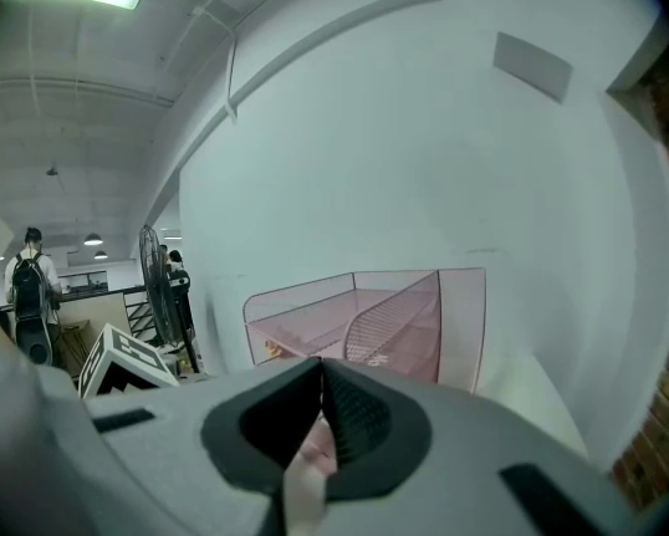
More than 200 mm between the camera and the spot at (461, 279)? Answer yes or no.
Yes
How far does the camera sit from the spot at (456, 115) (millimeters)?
389 mm
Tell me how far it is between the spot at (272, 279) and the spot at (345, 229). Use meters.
0.408 m
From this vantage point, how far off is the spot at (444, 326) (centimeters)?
35.2 cm
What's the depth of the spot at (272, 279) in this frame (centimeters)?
80.8 cm
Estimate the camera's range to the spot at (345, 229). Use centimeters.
60.7 cm
